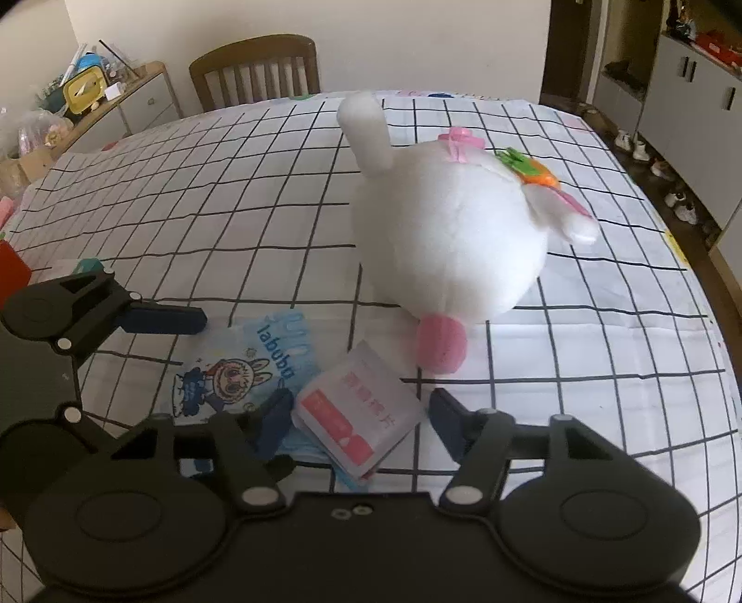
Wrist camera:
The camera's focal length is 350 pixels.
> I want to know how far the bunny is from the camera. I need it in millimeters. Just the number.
136
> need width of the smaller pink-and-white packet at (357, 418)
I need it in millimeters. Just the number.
48
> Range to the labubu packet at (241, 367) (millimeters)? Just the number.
178
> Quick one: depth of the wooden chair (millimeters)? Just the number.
821
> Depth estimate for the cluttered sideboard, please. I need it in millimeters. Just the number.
652
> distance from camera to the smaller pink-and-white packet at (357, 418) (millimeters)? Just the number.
150
